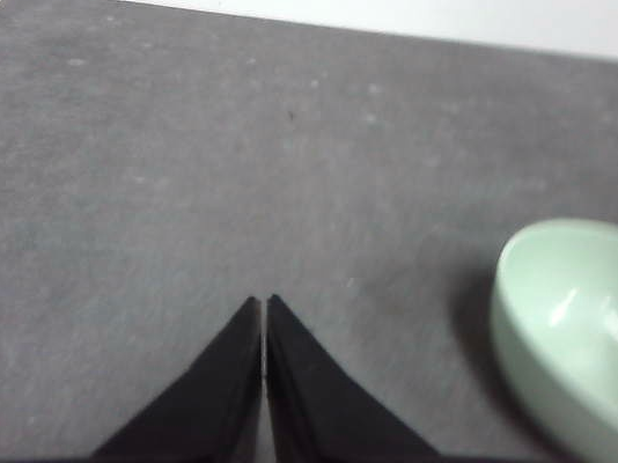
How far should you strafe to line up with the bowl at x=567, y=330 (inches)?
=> 6.5 inches to the right
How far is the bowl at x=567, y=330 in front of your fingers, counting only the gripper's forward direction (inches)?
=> About 5.5 inches
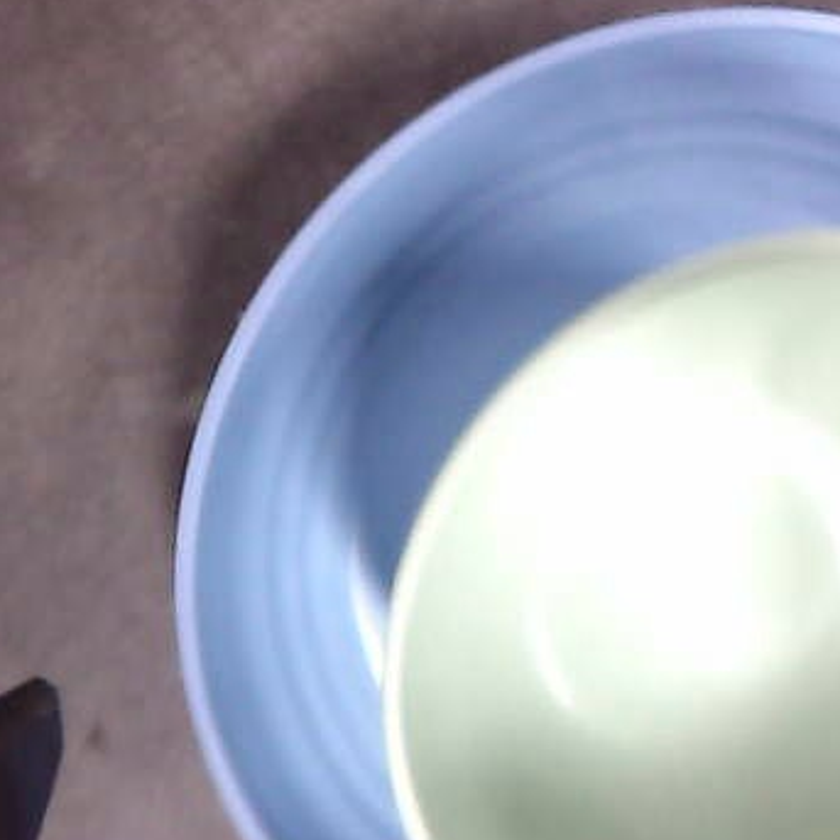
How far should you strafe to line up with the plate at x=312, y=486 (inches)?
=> 1.2 inches to the left
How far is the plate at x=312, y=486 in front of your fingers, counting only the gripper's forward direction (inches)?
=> About 3.3 inches
